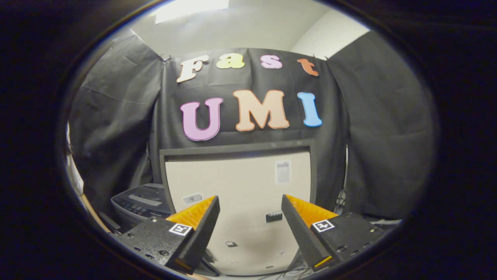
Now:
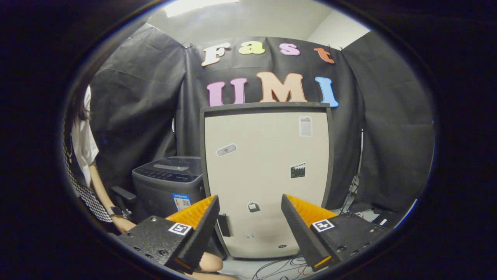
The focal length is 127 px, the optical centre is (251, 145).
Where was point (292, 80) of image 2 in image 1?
[272, 98]
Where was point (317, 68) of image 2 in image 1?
[300, 82]
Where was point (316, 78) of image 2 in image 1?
[298, 94]
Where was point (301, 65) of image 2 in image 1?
[282, 80]
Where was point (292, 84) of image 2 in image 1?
[272, 104]
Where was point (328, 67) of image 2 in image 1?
[312, 80]
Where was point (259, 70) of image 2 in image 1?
[236, 88]
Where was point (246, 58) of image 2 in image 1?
[224, 74]
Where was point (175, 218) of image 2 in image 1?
on the gripper
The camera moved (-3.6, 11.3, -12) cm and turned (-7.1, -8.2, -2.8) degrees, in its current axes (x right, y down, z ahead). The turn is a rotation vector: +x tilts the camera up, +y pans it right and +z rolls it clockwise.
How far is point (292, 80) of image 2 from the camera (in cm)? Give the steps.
Same point in image 1: (272, 98)
Lens distortion: too large to triangulate
Depth by eye ≈ 74.9 cm
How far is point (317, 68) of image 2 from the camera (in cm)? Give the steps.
Same point in image 1: (300, 82)
Lens distortion: too large to triangulate
Depth by eye ≈ 73.1 cm
